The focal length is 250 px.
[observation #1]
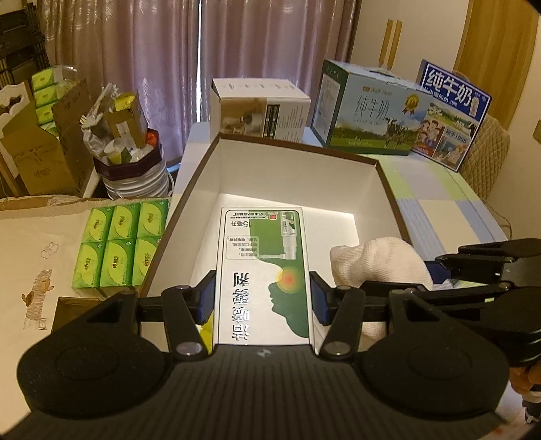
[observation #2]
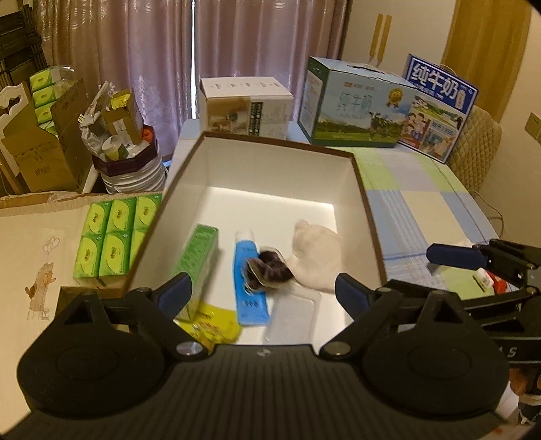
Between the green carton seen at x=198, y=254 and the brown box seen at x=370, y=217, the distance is 20 centimetres.
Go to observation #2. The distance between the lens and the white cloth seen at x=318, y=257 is 31 centimetres.
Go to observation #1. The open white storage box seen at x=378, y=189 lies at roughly 32 centimetres from the camera.
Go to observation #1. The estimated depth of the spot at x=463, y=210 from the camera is 47 centimetres.
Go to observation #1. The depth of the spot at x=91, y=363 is 4 centimetres.
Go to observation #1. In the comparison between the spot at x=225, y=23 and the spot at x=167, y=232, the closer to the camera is the spot at x=167, y=232.
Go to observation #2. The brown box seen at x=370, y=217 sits 28 centimetres from the camera.
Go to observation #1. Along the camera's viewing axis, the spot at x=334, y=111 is 48 centimetres out.
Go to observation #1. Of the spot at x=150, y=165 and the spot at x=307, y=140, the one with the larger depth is the spot at x=150, y=165.
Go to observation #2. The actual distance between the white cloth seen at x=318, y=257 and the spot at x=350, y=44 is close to 126 centimetres.
